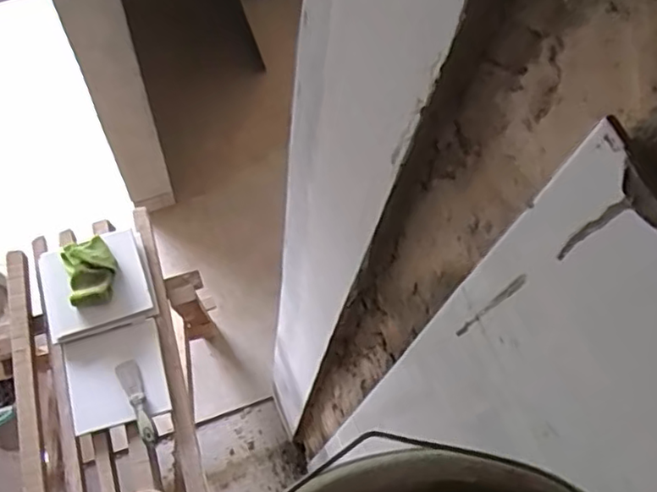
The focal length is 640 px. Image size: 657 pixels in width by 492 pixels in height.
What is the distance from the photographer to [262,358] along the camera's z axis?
89.66 inches

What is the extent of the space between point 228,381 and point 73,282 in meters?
0.913

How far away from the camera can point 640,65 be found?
0.906ft

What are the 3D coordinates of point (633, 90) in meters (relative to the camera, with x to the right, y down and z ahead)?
(0.126, -0.064, 0.283)

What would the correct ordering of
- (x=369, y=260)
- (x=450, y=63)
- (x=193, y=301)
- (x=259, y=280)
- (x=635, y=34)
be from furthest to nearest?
(x=259, y=280)
(x=193, y=301)
(x=369, y=260)
(x=450, y=63)
(x=635, y=34)

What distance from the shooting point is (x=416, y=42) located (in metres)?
0.551

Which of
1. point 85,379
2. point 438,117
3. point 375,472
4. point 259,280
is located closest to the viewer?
point 375,472

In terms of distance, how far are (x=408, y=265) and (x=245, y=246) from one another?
177.6 centimetres

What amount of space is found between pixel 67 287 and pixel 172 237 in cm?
98.8

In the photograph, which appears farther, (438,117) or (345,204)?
(345,204)

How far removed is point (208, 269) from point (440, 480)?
1981 mm

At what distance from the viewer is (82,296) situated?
1243 mm

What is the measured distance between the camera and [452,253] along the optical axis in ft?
1.640

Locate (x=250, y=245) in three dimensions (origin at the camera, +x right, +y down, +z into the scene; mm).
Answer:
(-290, -1, 2333)

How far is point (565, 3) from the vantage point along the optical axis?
0.309 metres

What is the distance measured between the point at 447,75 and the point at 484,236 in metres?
0.116

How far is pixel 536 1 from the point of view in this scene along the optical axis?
32.9cm

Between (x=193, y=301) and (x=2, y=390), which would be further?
(x=2, y=390)

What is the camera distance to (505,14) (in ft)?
1.134

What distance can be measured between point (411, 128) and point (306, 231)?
15.96 inches

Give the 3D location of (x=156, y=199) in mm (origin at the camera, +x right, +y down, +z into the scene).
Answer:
(-604, -165, 2188)

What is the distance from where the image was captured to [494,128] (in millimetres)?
394

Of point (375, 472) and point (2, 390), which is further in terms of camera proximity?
point (2, 390)
